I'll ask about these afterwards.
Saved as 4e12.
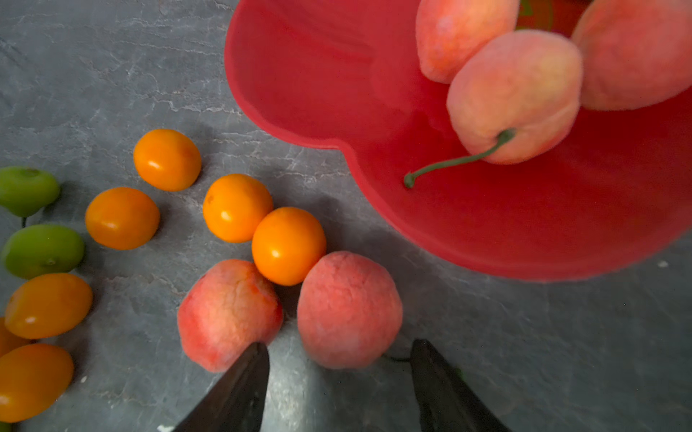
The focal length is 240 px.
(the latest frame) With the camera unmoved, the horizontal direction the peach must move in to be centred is right.
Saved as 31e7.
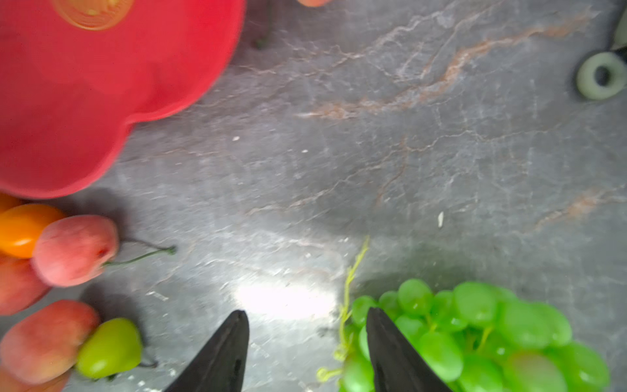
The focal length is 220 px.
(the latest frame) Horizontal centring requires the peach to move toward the right.
